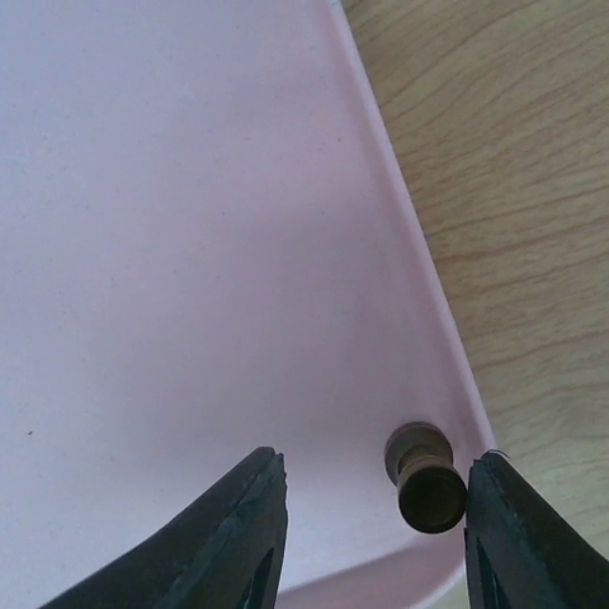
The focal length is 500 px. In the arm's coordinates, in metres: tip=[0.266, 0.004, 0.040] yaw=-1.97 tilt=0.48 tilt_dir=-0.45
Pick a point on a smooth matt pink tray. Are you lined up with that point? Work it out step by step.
Smooth matt pink tray: pixel (161, 254)
Where the gripper would land: (379, 442)
Error right in the image ≈ -0.055 m
Error up in the image ≈ 0.046 m
Image right, in the arm's axes = (cos(yaw), sin(yaw)) = (cos(-1.97), sin(-1.97)) = (-0.389, -0.921)
Image up, in the arm's axes = (-sin(yaw), cos(yaw)) = (0.921, -0.389)
Move = error right * image right + error up * image up = -0.055 * (-0.389, -0.921) + 0.046 * (0.921, -0.389) = (0.064, 0.033) m
Goal = tip + move = (0.266, 0.004) + (0.064, 0.033) = (0.330, 0.037) m
Distance to move = sqrt(0.064^2 + 0.033^2) = 0.072 m
Lined up (within 0.02 m)? 0.072 >= 0.02, so no
